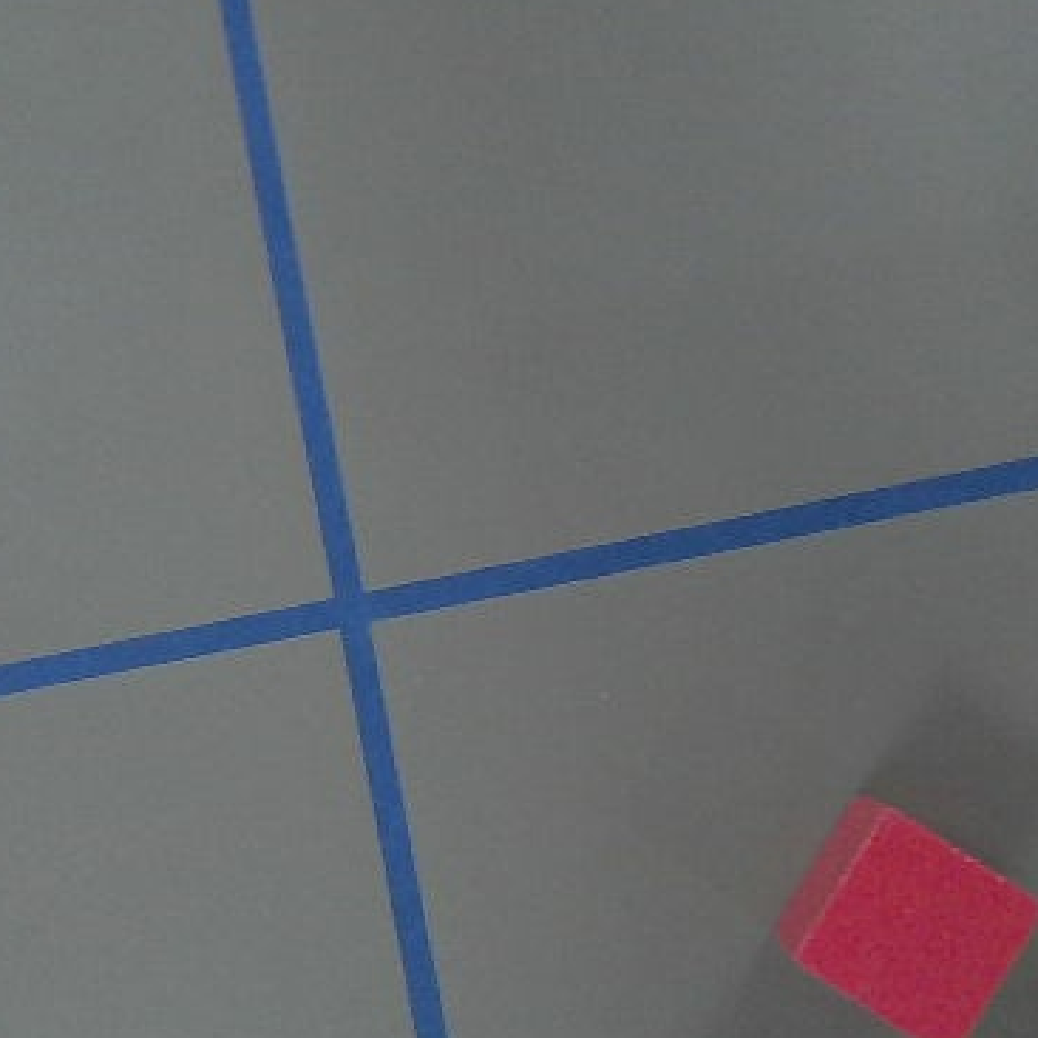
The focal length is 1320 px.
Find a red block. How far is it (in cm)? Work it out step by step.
Position in the image: (900, 917)
Edge pixels: (814, 864), (1000, 984)
Size in the image = √((1000 - 814)² + (984 - 864)²) = 221 px
Actual size ≈ 5.9 cm
Depth = focal length · actual size / size in the image = 1320 · 5.9 / 221 = 35.2 cm
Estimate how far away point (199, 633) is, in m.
0.42
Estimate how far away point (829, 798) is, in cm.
40.2
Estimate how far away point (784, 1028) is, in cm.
40.0
